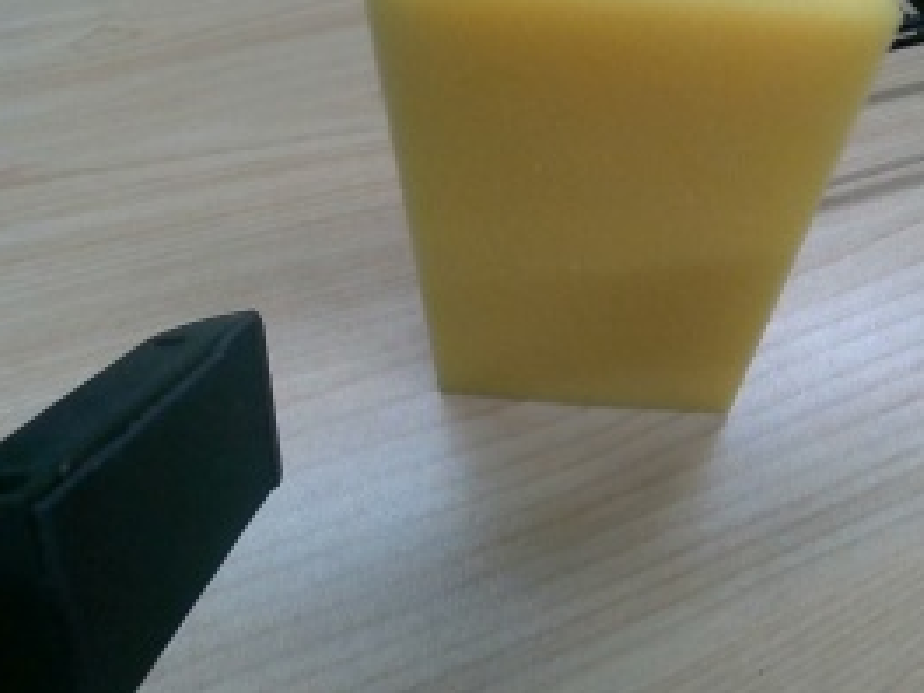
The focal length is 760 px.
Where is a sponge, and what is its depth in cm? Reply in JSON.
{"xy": [635, 22], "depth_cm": 9.8}
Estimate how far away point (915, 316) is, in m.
0.202
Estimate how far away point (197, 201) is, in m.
0.212
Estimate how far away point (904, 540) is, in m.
0.168
